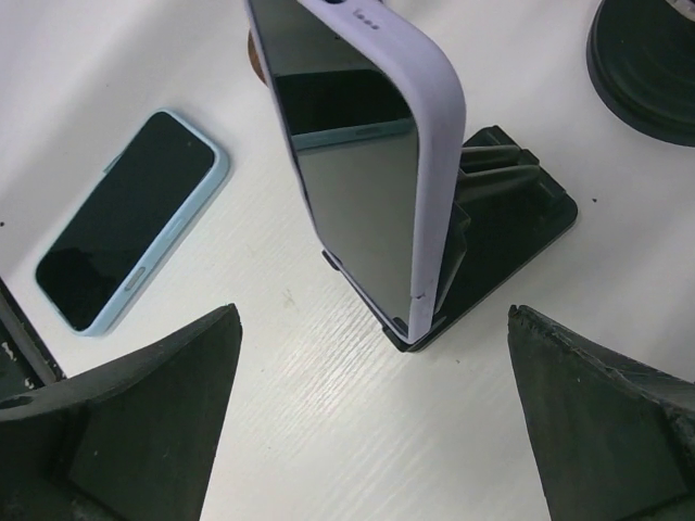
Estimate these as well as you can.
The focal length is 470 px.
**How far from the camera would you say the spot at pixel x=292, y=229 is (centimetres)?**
About 28.3 centimetres.

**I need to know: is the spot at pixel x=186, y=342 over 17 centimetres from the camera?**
No.

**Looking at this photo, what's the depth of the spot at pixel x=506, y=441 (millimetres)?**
About 220 millimetres.

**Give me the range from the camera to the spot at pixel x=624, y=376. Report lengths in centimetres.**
About 8.4 centimetres.

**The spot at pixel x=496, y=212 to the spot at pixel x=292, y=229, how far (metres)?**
About 0.119 metres.

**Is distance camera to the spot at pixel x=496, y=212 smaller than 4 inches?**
No.

